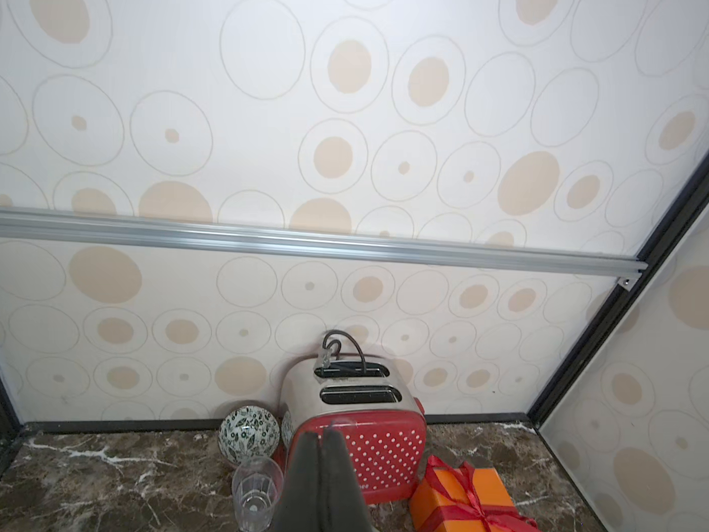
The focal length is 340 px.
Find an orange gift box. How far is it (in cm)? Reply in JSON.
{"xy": [469, 523], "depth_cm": 53.4}
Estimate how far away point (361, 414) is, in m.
0.567
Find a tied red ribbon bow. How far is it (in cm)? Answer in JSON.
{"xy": [502, 517], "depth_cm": 54.2}
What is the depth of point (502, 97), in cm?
48.7
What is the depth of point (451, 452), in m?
0.753
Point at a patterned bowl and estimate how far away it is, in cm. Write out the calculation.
Position in the image: (250, 426)
Opposite edges: (219, 441), (278, 426)
Apparent span = √((278 − 219)² + (441 − 426)²) = 61 px
Real span ≈ 11.6 cm
Depth = focal length × real span ÷ apparent span = 340 × 11.6 ÷ 61 = 64.7 cm
